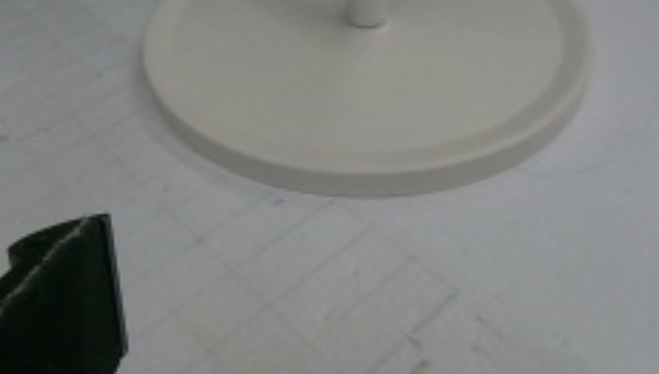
The camera's distance to the point at (406, 206) comes out to 22.7 centimetres.
The point at (72, 201) lies at a distance from the point at (406, 206) of about 12.5 centimetres.
The depth of the point at (432, 124) is 24.2 centimetres.
The point at (432, 124) and the point at (614, 27) sit about 13.2 centimetres from each other.
Measured from the camera, the farther of the point at (631, 149) and the point at (101, 58) is the point at (101, 58).
The point at (72, 201) lies at roughly 23.5 centimetres from the camera.
The actual distance between the point at (4, 318) and the point at (101, 58) is close to 26.1 centimetres.
